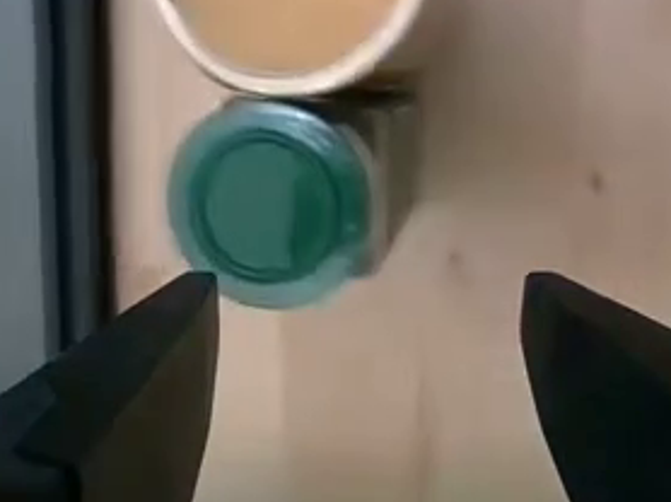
> Does the width of the green lid near 266,184 exceed 1.8 cm? Answer yes or no.
Yes.
> What is the distance between the camera and the green lid near 266,184, in cm?
15.9
